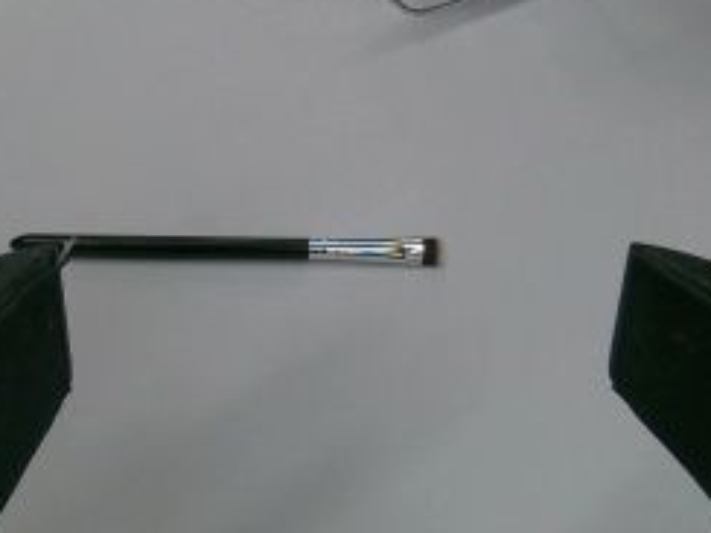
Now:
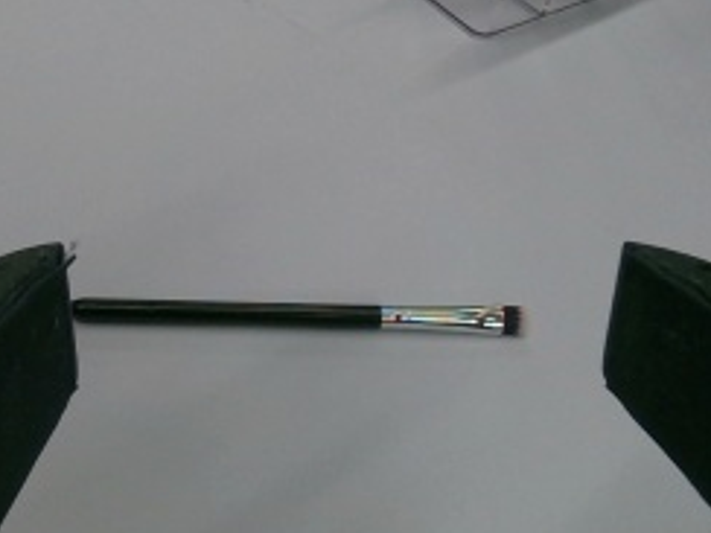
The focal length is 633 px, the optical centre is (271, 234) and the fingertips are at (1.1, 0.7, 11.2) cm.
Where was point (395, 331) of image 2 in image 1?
[323, 261]
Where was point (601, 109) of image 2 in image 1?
[525, 76]
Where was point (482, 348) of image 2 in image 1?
[404, 276]
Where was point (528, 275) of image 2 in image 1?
[449, 216]
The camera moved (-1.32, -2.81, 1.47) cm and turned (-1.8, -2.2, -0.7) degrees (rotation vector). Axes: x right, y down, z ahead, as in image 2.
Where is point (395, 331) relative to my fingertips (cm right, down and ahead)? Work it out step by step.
Match in image 1: (323, 261)
Lens distortion: small
Corrected for the turn = (323, 261) rotated by (1.8, 2.2, 0.7) degrees = (347, 242)
Shift in y = 242 - 331 = -89 px
Pixels from centre = 242 - 234 = 8 px
Depth = (focal length * move down - pixels from centre * move ahead) / shift = (633 * (-2.81) - 8 * 1.47) / (-89) = (-1778.73 - 11.76) / (-89) = -1790.49 / (-89) = 20.1 cm
Right of the camera = (x - centre x) * depth / focal length = (395 - 271) * 20.1 / 633 = 3.9 cm
Down from the camera = (y - centre y) * depth / focal length = (331 - 234) * 20.1 / 633 = 3.1 cm
From the fingertips = (right, down, depth) - fingertips = (3.9, 3.1, 20.1) - (1.1, 0.7, 11.2) = (2.8, 2.4, 8.9) cm
Is that point where the fingertips would close? no
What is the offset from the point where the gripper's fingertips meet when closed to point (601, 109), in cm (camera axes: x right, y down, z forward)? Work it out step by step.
Match in image 1: (525, 76)
Lens distortion: small
Corrected for the turn = (525, 76) rotated by (1.8, 2.2, 0.7) degrees = (558, 55)
Shift in y = 55 - 109 = -54 px
Pixels from centre = 55 - 234 = -179 px
Depth = (focal length * move down - pixels from centre * move ahead) / shift = (633 * (-2.81) - (-179) * 1.47) / (-54) = (-1778.73 - (-263.13)) / (-54) = -1515.6 / (-54) = 28.1 cm
Right of the camera ~ 14.8 cm
Down from the camera ~ -5.6 cm
From the fingertips = (right, down, depth) - fingertips = (14.8, -5.6, 28.1) - (1.1, 0.7, 11.2) = (13.7, -6.3, 16.9) cm
Is that point where the fingertips would close? no
